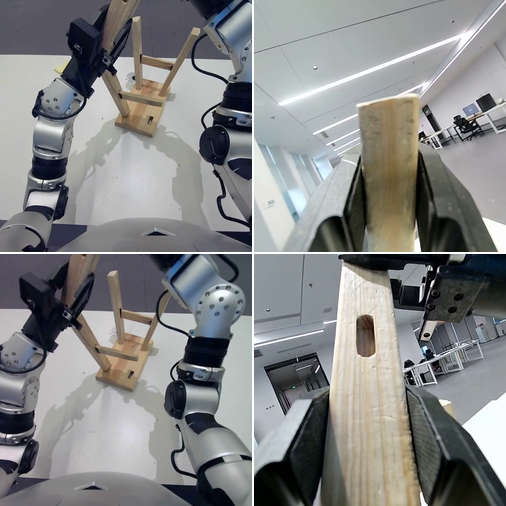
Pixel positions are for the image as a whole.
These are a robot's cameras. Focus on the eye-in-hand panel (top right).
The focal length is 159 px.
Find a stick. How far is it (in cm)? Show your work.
Position in the image: (385, 131)
Edge pixels: (362, 173), (416, 173)
Apparent size = 416 - 362 = 54 px
Actual size ≈ 2.3 cm
Distance = focal length × actual size / apparent size = 159 × 2.3 / 54 = 6.8 cm
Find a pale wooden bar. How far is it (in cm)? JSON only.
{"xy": [388, 157], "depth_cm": 6.6}
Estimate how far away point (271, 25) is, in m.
1.459
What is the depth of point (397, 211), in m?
0.071
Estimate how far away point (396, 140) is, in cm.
6.5
